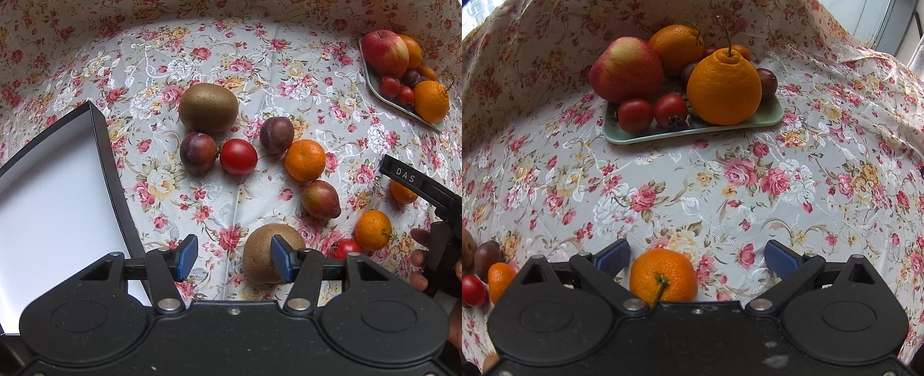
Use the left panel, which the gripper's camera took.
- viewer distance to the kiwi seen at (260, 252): 16.1 cm.
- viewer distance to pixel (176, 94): 22.5 cm.
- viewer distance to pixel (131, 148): 21.1 cm.
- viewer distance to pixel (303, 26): 25.6 cm.
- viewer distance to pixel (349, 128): 22.4 cm.
